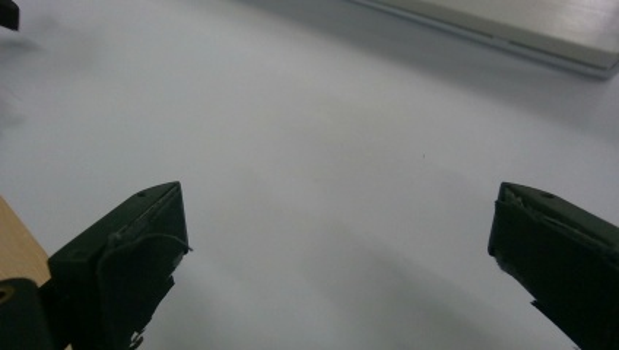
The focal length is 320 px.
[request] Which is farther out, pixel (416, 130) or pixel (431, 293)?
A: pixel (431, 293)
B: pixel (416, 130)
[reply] B
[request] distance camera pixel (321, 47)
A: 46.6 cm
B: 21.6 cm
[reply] B
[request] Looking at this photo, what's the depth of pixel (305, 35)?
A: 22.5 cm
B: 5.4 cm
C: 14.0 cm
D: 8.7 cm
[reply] A
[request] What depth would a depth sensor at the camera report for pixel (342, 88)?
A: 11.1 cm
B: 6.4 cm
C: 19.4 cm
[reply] C
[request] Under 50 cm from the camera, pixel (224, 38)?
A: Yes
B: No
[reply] A
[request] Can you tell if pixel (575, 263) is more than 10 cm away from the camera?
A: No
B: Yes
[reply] A
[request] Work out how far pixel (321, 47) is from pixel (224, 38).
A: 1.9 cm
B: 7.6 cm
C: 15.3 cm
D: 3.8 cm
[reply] B
